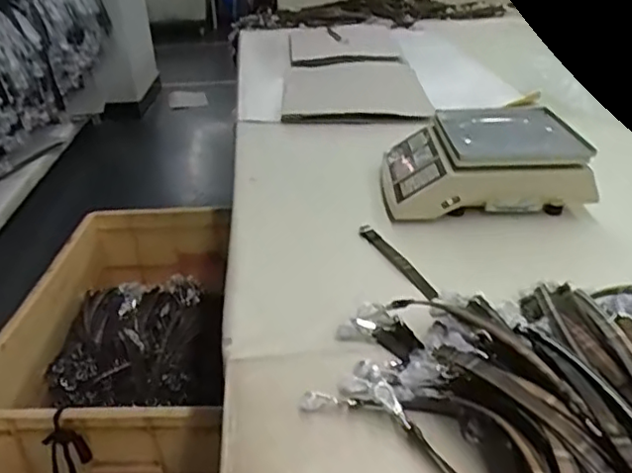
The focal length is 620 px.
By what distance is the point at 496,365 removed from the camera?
22.61 inches

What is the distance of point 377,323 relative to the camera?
2.406ft

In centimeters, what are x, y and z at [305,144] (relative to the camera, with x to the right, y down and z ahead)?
(-2.1, -18.7, 125.6)

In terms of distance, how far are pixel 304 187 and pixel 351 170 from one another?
0.123m

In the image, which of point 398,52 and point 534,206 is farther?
point 398,52

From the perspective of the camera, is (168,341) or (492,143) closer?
(492,143)

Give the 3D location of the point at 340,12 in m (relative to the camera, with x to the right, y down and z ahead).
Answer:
(0.100, -0.925, 2.536)

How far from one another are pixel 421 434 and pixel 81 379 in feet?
3.197

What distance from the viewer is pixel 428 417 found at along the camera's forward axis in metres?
0.595

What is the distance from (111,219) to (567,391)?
135.6 cm

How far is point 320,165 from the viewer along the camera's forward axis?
3.724ft

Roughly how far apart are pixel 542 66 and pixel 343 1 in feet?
4.477

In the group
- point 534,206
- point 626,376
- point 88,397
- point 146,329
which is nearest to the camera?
point 626,376

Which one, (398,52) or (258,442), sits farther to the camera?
(398,52)

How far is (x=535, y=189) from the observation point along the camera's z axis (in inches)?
38.17

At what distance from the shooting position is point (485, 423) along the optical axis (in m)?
0.574

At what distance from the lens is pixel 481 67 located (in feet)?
6.527

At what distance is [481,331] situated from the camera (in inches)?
24.15

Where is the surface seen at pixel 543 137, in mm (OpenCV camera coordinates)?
(427, -187, 1157)

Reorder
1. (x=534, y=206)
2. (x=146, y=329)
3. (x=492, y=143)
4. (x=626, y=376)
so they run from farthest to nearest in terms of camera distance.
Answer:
(x=146, y=329)
(x=492, y=143)
(x=534, y=206)
(x=626, y=376)

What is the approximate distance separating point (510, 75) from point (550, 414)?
5.382 ft

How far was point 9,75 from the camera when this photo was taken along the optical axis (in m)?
2.301

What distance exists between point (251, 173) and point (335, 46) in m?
1.100
